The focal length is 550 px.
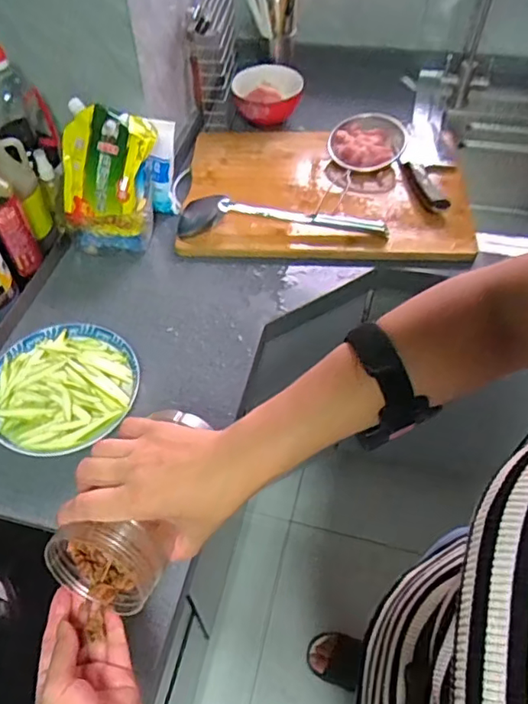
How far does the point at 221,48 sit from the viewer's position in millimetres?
1024

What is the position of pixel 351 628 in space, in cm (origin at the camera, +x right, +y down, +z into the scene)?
(20.7, 67.1, 130.8)

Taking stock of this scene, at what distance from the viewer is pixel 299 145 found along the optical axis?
42.09 inches

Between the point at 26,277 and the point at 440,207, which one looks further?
the point at 440,207

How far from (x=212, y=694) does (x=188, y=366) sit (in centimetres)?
83.6

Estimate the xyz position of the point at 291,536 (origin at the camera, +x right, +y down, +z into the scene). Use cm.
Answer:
(6.4, 46.9, 137.0)

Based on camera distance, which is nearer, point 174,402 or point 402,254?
point 174,402

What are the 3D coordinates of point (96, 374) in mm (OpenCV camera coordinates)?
(-219, 31, 702)

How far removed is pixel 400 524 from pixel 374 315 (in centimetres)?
69.2

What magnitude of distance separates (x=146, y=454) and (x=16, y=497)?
13.00 inches

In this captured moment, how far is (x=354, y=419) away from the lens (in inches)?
15.54

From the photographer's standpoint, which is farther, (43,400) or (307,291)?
(307,291)

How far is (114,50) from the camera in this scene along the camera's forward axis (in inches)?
33.68

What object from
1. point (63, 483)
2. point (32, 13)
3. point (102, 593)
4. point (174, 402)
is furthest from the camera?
point (32, 13)

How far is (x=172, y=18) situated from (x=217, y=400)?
0.65 meters

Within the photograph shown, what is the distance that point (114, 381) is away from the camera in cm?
71.5

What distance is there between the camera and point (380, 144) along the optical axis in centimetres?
102.1

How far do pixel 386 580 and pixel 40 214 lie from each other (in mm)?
1128

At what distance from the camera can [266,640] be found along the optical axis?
1.27 m

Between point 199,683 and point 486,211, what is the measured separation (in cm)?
124.3

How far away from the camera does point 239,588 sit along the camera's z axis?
130.5 centimetres

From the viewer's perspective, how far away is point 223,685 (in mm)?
1189

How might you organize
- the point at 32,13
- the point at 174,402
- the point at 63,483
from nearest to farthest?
1. the point at 63,483
2. the point at 174,402
3. the point at 32,13
